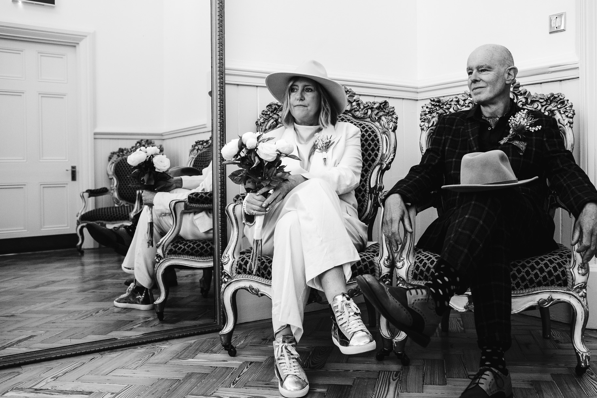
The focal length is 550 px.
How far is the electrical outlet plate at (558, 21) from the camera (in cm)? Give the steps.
Opposite edges: (557, 13), (557, 32)
Actual size ≈ 9.8 cm
Size in pixels = 32 - 13 = 19 px
Depth = focal length × actual size / size in pixels = 550 × 9.8 / 19 = 283.7 cm
